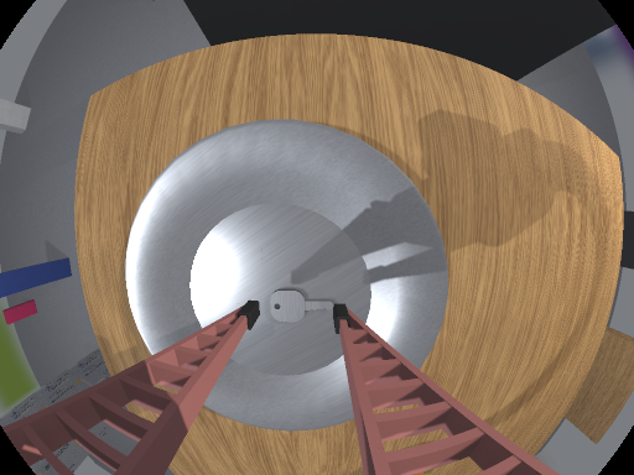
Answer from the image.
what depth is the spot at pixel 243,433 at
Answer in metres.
0.158 m.

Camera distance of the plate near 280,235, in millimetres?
138 mm.

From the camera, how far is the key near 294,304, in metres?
0.139 m.

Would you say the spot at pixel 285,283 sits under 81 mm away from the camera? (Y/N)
N.

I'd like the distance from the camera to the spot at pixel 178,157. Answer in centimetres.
11.3 cm.

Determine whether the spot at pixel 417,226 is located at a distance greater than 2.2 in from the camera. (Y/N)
Y.

